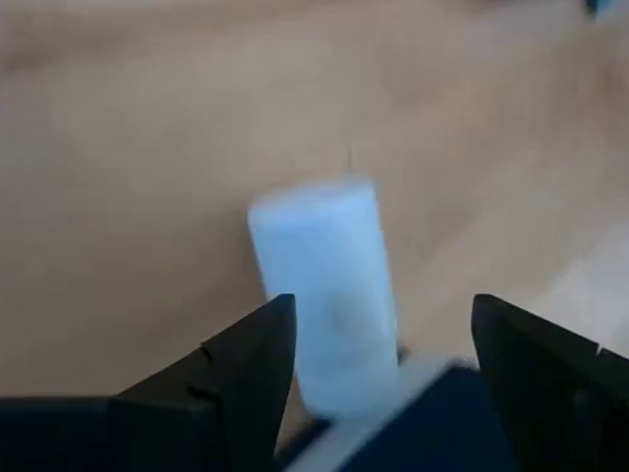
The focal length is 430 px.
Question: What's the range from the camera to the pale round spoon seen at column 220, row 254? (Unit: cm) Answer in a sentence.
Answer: I can't answer that: there isn't a pale round spoon in the photo.

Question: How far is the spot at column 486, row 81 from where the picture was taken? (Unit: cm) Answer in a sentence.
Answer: The z-distance from the camera to the spot at column 486, row 81 is 19.7 cm.

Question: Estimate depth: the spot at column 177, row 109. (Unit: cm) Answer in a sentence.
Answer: The depth of the spot at column 177, row 109 is 12.5 cm.

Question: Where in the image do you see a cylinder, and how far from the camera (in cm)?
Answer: column 319, row 295, 13.6 cm

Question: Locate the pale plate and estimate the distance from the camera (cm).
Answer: I can't see the pale plate here.

